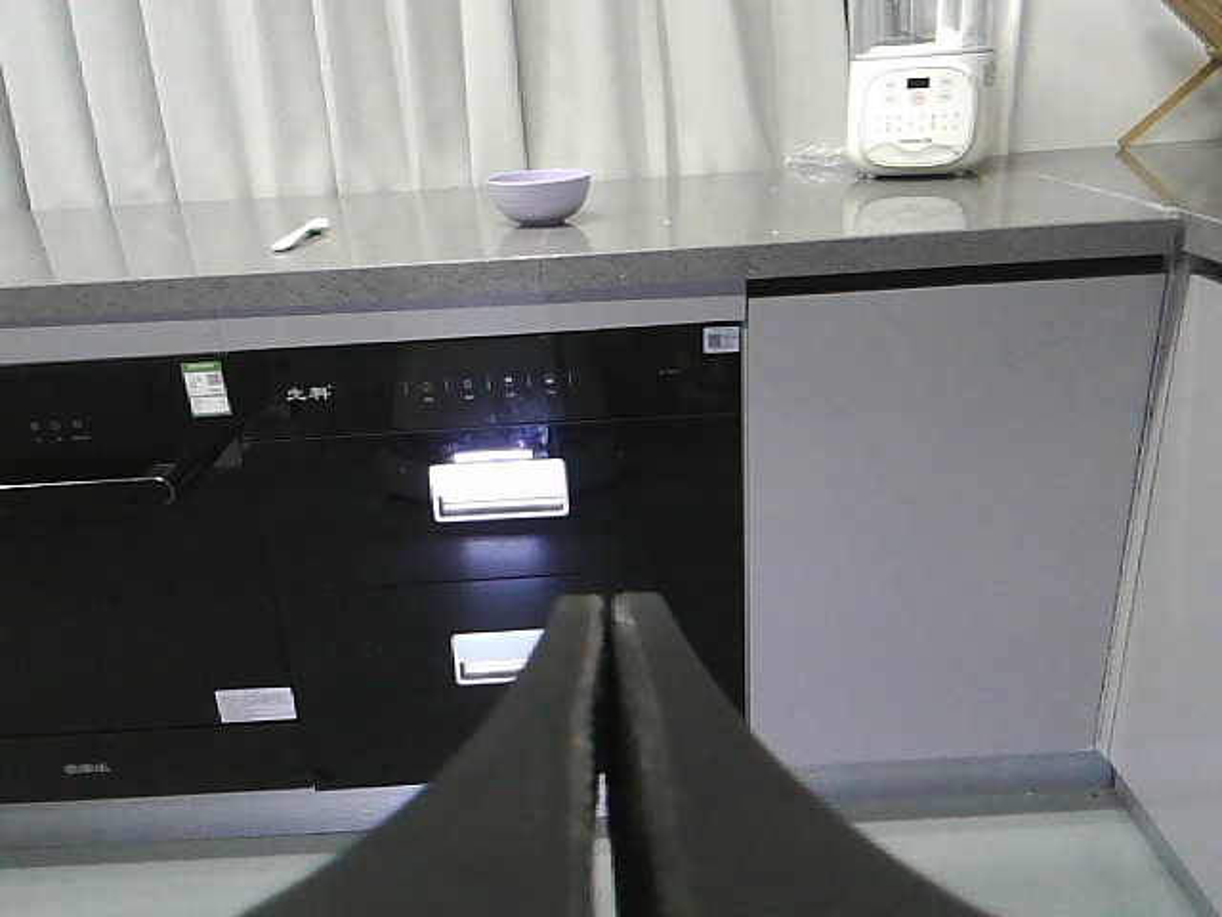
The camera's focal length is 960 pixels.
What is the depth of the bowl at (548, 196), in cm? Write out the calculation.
True size ~ 11.4 cm
Opposite edges: (491, 196), (585, 196)
Size in the image = 585 - 491 = 94 px
Depth = focal length * true size / size in the image = 960 * 11.4 / 94 = 116.4 cm
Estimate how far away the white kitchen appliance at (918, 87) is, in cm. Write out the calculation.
True size ~ 18.9 cm
Opposite edges: (850, 87), (993, 87)
Size in the image = 993 - 850 = 143 px
Depth = focal length * true size / size in the image = 960 * 18.9 / 143 = 126.9 cm
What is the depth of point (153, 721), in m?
1.271
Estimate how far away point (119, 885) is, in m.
1.321
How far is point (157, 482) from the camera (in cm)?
110.3
